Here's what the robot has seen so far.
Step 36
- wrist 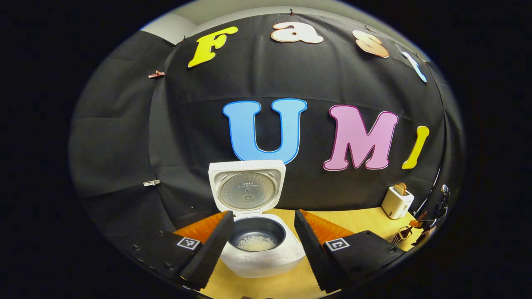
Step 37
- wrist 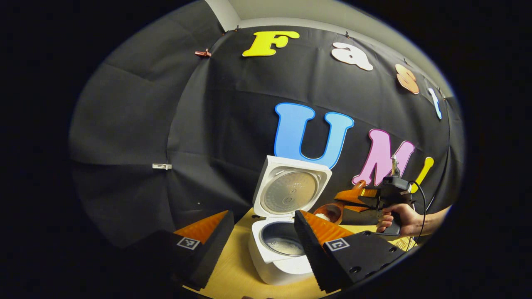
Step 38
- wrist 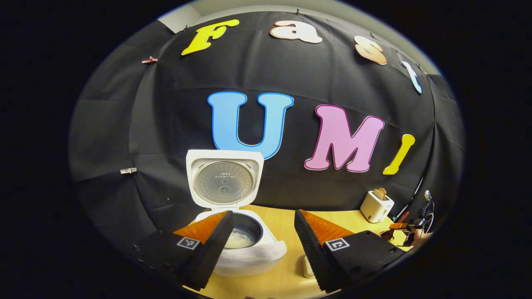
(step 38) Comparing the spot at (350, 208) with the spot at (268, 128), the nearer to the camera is the spot at (268, 128).
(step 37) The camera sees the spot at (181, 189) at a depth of 58.7 cm.
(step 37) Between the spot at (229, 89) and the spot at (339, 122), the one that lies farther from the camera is the spot at (229, 89).
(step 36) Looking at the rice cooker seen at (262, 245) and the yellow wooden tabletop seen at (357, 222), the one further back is the yellow wooden tabletop.
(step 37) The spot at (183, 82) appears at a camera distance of 47.8 cm.
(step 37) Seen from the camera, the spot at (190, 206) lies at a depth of 62.2 cm.
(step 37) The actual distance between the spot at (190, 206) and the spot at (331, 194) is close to 77.1 cm.
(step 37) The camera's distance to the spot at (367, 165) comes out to 47.9 cm.
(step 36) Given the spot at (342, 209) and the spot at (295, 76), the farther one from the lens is the spot at (342, 209).
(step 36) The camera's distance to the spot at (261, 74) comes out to 45.1 cm.
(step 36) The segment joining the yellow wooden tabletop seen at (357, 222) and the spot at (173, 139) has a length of 117.5 cm.
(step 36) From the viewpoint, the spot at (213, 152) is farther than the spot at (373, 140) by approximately 19.0 cm.
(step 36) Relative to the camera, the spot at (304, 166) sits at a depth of 54.9 cm.
